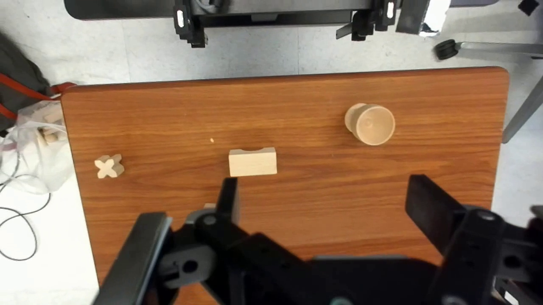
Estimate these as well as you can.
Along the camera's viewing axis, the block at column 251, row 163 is 0.390 metres out.
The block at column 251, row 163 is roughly 0.032 metres across.
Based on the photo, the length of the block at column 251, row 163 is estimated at 0.059 metres.
